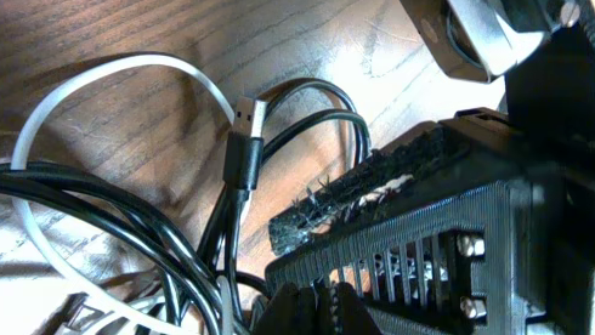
Measure the straight-line distance from the point at (520, 266) to the point at (270, 61).
Options: 865 mm | 459 mm | 129 mm | 243 mm
129 mm
How far does the point at (520, 266) lie from the point of view of this shot?
Options: 163 mm | 105 mm
105 mm
Give an estimate of the distance between the point at (60, 318) and the point at (394, 333).
Options: 35 mm | 60 mm | 21 mm | 103 mm
103 mm
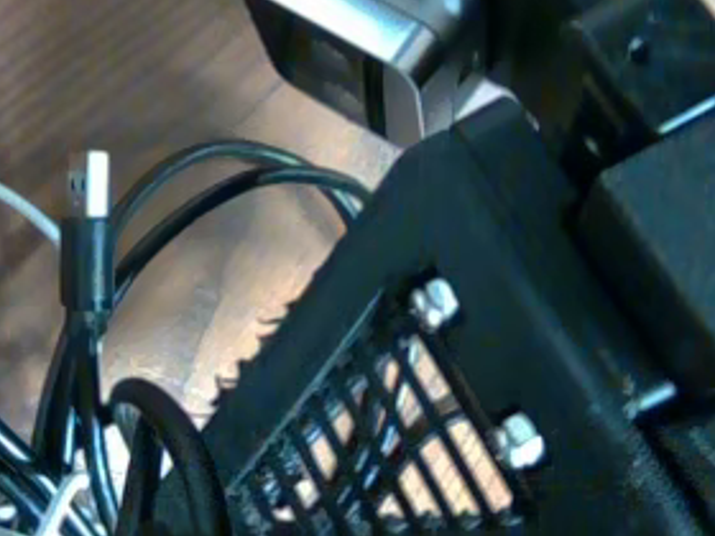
Measure the straight-line distance from the point at (514, 414) to the point at (62, 200).
Options: 279 mm | 67 mm | 137 mm | 33 mm
137 mm
How far does the point at (685, 506) lie from the point of view of this shot?
Options: 10 mm | 100 mm | 46 mm | 21 mm
100 mm
Give an estimate of the distance between the point at (284, 327) and the point at (685, 506).
Options: 55 mm | 115 mm
55 mm
